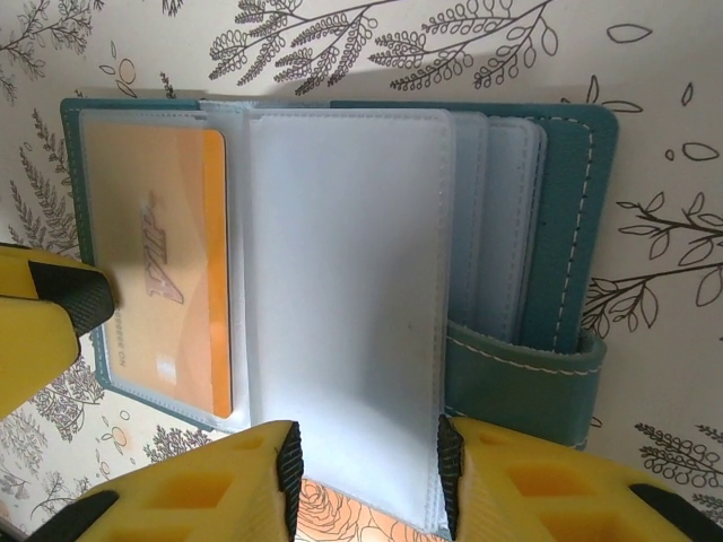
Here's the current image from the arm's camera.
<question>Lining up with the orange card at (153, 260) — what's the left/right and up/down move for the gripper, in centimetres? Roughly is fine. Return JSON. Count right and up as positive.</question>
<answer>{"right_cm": -6, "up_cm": 2}</answer>
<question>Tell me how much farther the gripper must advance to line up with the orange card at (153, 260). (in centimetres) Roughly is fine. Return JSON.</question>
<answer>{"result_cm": 5}</answer>
